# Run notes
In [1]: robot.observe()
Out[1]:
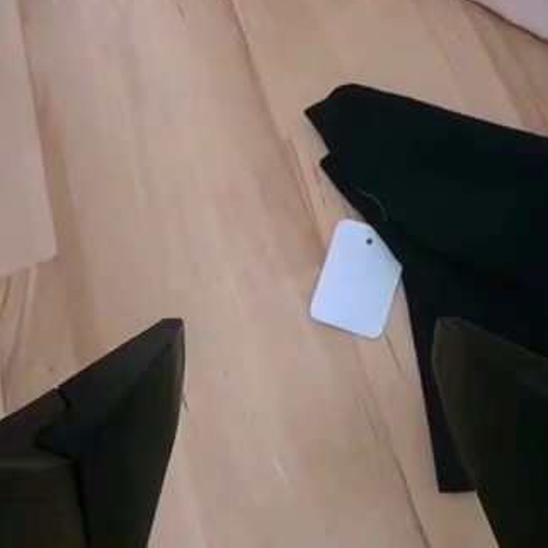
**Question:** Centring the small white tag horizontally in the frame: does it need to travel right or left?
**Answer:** left

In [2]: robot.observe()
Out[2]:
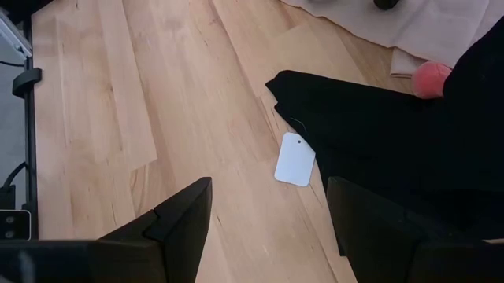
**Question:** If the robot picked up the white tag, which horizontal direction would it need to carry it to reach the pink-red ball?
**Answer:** right

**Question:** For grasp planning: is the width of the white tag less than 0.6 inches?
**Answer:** no

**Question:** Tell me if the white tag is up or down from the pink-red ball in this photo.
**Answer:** down

